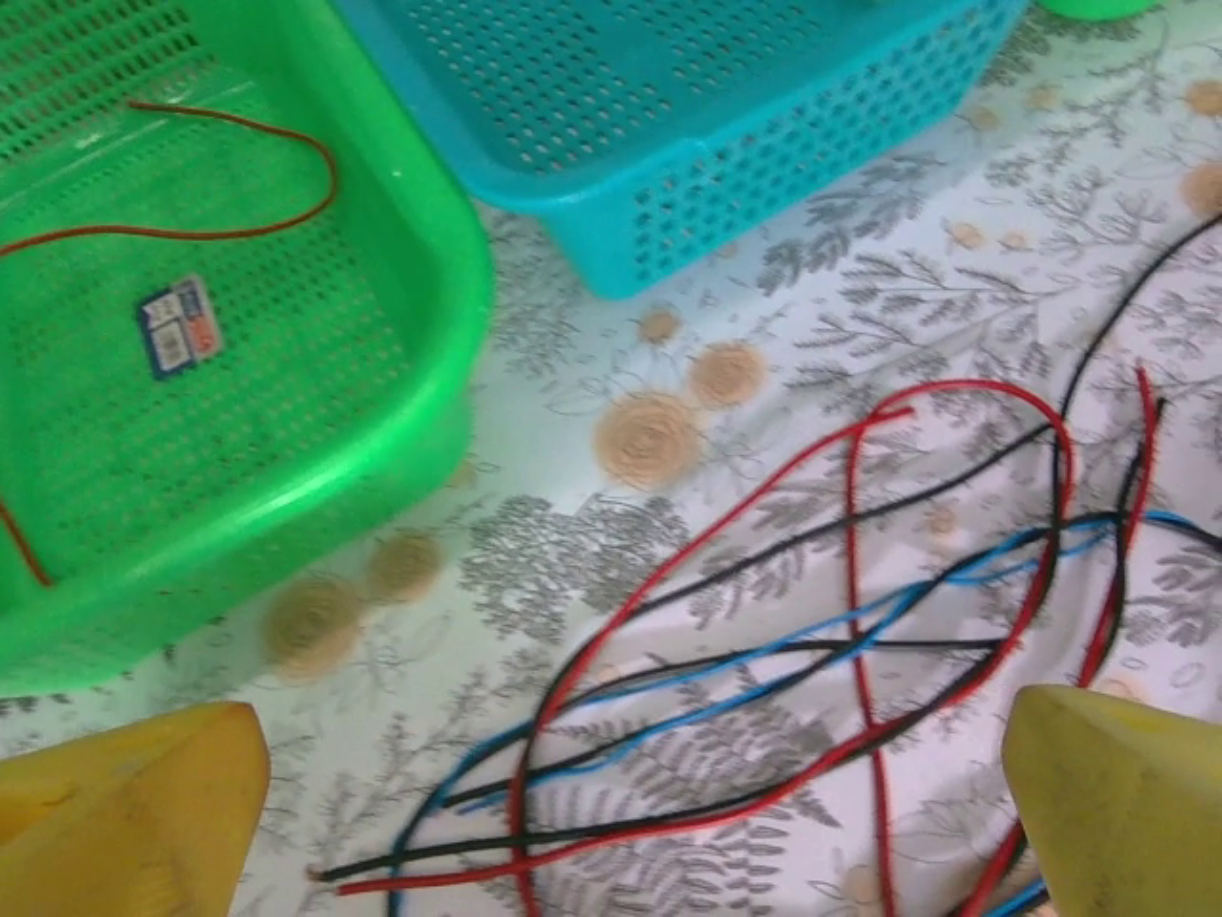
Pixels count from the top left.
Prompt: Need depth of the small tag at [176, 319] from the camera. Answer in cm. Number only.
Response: 35.2

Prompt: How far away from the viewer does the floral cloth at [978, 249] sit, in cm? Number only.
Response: 30.7

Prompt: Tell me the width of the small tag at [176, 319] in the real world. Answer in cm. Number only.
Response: 3.4

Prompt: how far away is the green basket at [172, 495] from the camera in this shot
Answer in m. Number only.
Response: 0.311

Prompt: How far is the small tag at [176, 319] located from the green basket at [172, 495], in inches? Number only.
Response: 3.7

